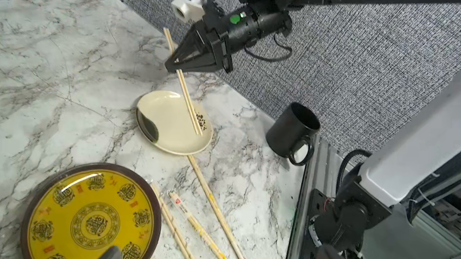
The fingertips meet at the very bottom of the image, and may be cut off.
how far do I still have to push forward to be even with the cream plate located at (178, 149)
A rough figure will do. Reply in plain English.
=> Along the gripper's pointing direction, the cream plate located at (178, 149) lies ahead of the fingertips by 299 mm.
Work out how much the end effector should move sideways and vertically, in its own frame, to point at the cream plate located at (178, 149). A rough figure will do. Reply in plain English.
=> The sideways and vertical offset from the gripper's axis to the cream plate located at (178, 149) is 64 mm to the left and 152 mm down.
